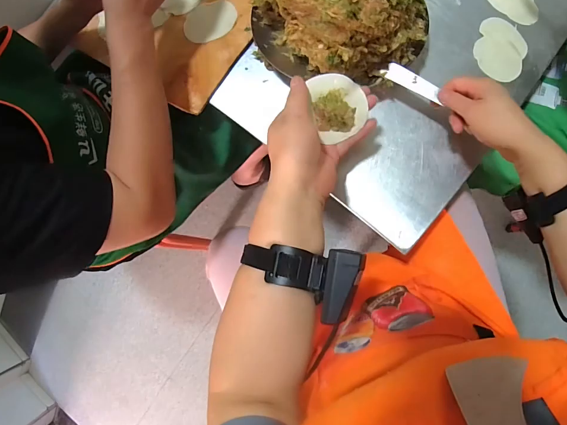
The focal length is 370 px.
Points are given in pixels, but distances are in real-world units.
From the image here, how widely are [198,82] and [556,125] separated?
54.4 centimetres

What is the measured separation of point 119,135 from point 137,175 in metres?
0.053

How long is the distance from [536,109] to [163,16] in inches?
23.85

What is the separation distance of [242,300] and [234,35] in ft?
1.198

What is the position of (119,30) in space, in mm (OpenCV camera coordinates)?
(-188, -212, 347)

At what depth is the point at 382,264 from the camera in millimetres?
604

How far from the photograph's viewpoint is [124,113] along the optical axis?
0.373 meters

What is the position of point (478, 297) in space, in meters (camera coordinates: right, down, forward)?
(0.281, 0.117, 0.463)

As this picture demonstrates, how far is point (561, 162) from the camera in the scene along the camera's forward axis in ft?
0.947

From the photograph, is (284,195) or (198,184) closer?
(284,195)

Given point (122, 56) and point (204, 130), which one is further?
point (204, 130)

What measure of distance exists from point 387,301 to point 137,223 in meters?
0.357

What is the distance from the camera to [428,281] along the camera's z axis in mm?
516

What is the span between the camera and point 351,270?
0.320 m

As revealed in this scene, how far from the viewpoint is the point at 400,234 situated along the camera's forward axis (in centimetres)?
45.9

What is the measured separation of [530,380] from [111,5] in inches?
21.17

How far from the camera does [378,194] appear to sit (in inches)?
18.05

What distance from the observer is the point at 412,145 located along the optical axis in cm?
45.0

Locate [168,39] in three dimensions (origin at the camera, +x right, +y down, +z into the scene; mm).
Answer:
(-174, -262, 483)

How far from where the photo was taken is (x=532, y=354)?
217mm

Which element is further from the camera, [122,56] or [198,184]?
[198,184]
